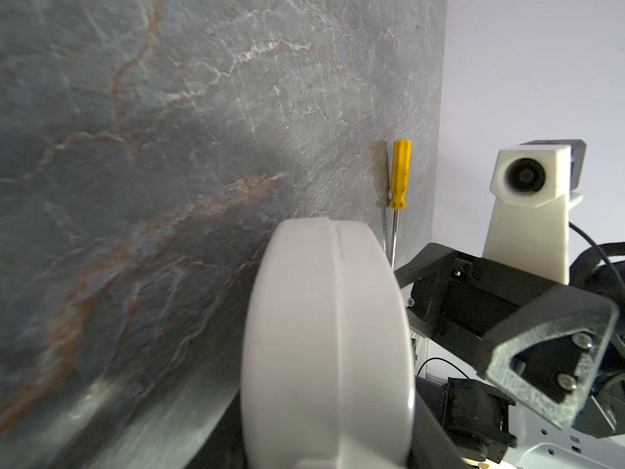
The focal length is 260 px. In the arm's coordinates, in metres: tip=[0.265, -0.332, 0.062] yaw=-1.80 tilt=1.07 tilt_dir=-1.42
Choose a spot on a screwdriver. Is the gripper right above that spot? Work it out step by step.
Screwdriver: pixel (402, 145)
Going straight down, the gripper lands at: (235, 345)
Gap right in the image ≈ 0.198 m
Gap up in the image ≈ 0.105 m
Image right, in the arm's axes = (cos(yaw), sin(yaw)) = (cos(-1.80), sin(-1.80)) = (-0.227, -0.974)
Image up, in the arm's axes = (-sin(yaw), cos(yaw)) = (0.974, -0.227)
Move = gap right * image right + gap up * image up = 0.198 * (-0.227, -0.974) + 0.105 * (0.974, -0.227) = (0.057, -0.217) m
Target = tip + move = (0.265, -0.332) + (0.057, -0.217) = (0.322, -0.549) m
Length of the move = sqrt(0.057^2 + (-0.217)^2) = 0.224 m
Lined up (within 0.02 m)? 0.224 >= 0.02, so no
